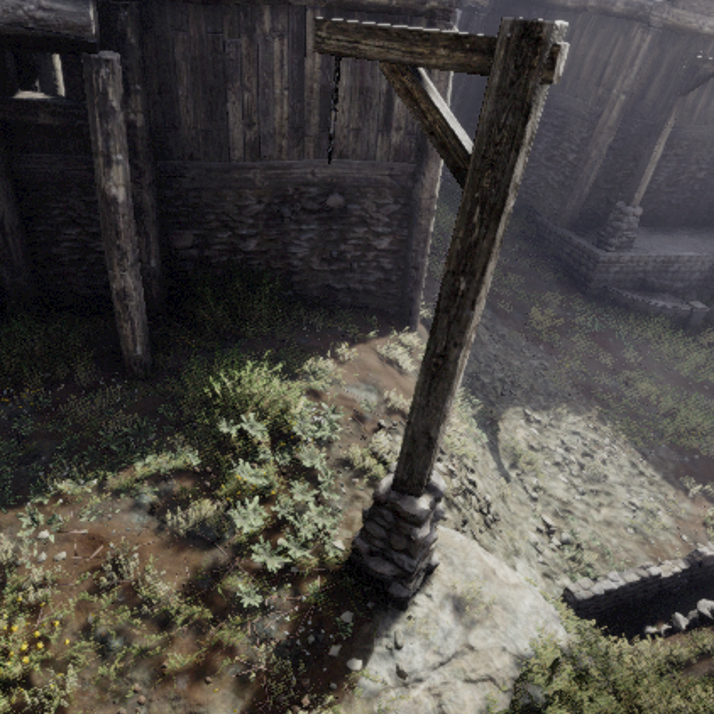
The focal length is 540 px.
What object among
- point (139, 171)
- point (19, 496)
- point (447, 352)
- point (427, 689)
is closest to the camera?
point (447, 352)

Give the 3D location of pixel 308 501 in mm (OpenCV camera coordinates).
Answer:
(-588, 1730, 6224)

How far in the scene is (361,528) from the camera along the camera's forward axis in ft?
18.0

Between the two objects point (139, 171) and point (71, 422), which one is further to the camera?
point (139, 171)

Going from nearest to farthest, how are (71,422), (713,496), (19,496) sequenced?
(19,496)
(71,422)
(713,496)

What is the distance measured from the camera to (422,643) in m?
5.07

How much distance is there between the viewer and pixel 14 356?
723cm

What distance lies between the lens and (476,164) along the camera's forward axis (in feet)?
11.6

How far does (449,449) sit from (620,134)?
42.2ft

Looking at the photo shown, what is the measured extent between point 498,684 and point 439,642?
0.62m

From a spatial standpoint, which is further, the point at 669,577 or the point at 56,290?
the point at 56,290

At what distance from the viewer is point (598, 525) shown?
10048mm

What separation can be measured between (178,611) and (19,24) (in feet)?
20.2

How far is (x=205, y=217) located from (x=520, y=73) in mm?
6995

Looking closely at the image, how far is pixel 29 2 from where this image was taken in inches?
222

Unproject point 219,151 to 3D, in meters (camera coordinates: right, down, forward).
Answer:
(-2.24, -3.22, 8.84)

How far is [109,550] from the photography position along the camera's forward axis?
5.24m

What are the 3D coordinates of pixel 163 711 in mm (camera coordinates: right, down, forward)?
(-1585, 2898, 4033)

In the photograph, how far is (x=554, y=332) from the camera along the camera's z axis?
14861mm

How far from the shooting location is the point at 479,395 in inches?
479

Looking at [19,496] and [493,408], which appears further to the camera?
[493,408]

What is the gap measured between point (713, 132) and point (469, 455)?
49.6 ft

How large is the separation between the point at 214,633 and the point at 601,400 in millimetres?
11062
